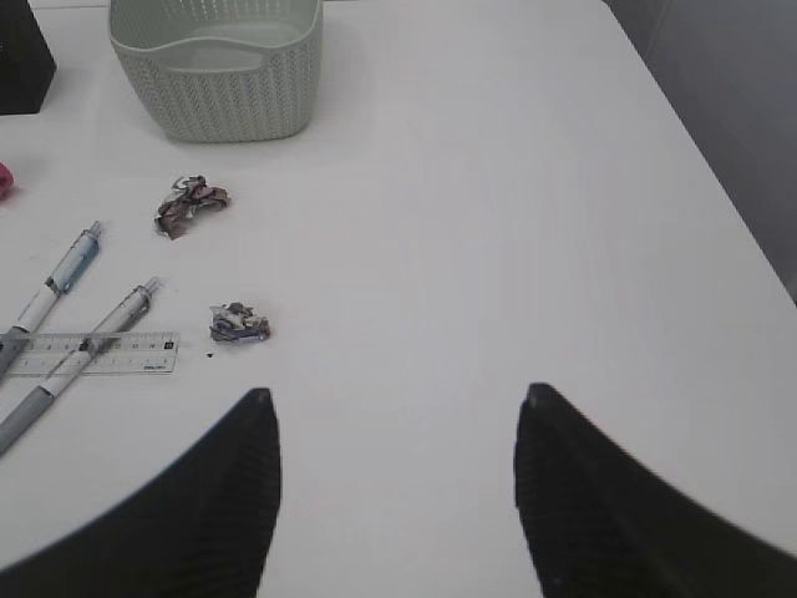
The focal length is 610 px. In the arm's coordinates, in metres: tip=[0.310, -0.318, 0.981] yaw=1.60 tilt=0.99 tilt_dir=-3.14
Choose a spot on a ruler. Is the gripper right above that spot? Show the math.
Ruler: pixel (133, 351)
Spot straight below the gripper: (374, 565)
Gap right in the image ≈ -0.147 m
Gap up in the image ≈ 0.122 m
Image right, in the arm's axes = (cos(yaw), sin(yaw)) = (cos(1.60), sin(1.60)) = (-0.029, 1.000)
Image up, in the arm's axes = (-sin(yaw), cos(yaw)) = (-1.000, -0.029)
Move = gap right * image right + gap up * image up = -0.147 * (-0.029, 1.000) + 0.122 * (-1.000, -0.029) = (-0.118, -0.151) m
Target = tip + move = (0.310, -0.318) + (-0.118, -0.151) = (0.192, -0.469) m
Distance to move = sqrt((-0.118)^2 + (-0.151)^2) = 0.192 m
Lined up (within 0.02 m)? 0.192 >= 0.02, so no
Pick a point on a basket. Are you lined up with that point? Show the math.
Basket: pixel (219, 69)
Spot straight below the gripper: (374, 565)
Gap right in the image ≈ -0.111 m
Gap up in the image ≈ 0.315 m
Image right, in the arm's axes = (cos(yaw), sin(yaw)) = (cos(1.60), sin(1.60)) = (-0.029, 1.000)
Image up, in the arm's axes = (-sin(yaw), cos(yaw)) = (-1.000, -0.029)
Move = gap right * image right + gap up * image up = -0.111 * (-0.029, 1.000) + 0.315 * (-1.000, -0.029) = (-0.312, -0.120) m
Target = tip + move = (0.310, -0.318) + (-0.312, -0.120) = (-0.002, -0.438) m
Distance to move = sqrt((-0.312)^2 + (-0.120)^2) = 0.334 m
Lined up (within 0.02 m)? 0.334 >= 0.02, so no
